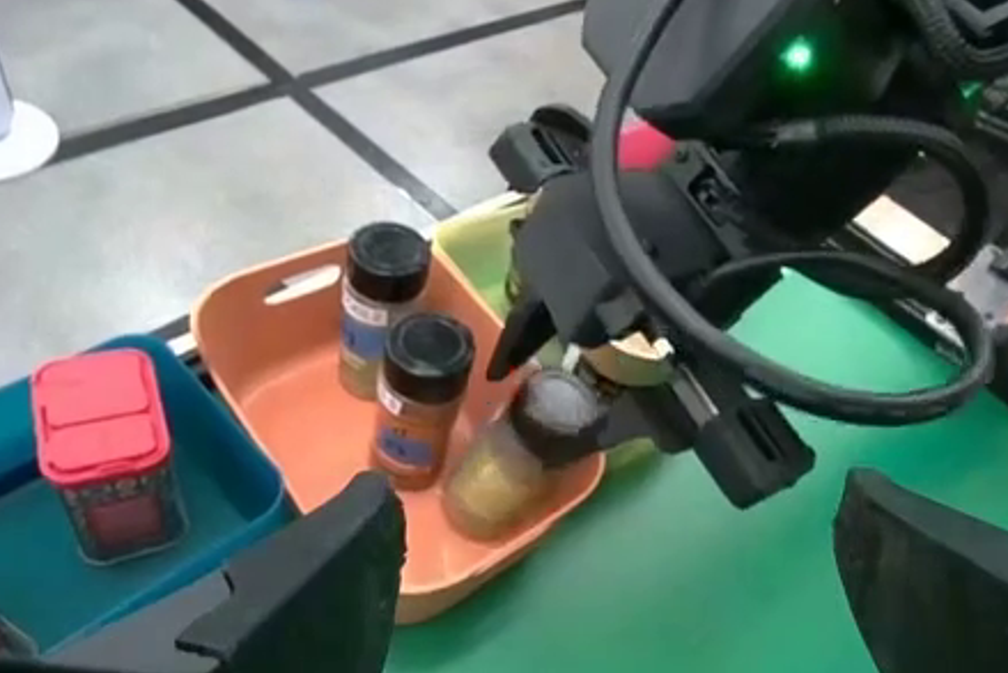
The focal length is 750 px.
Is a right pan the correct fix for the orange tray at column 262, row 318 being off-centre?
no
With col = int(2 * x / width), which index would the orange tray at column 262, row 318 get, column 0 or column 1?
column 0
